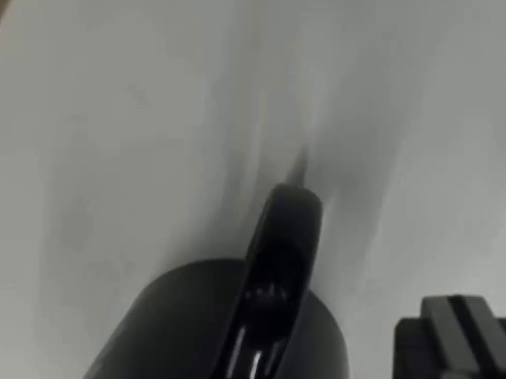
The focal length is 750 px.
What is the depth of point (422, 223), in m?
0.24
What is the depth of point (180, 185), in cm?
24.4
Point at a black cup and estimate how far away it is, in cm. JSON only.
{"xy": [222, 352], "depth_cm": 17.3}
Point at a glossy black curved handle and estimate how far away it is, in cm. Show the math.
Pixel: (259, 296)
Endpoints: (236, 304), (295, 322)
Apparent span = sqrt((295 - 236)^2 + (322 - 304)^2) = 62 px
Physical span ≈ 1.5 cm
Depth = focal length * physical span / apparent span = 750 * 1.5 / 62 = 18.1 cm
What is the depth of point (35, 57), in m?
0.23
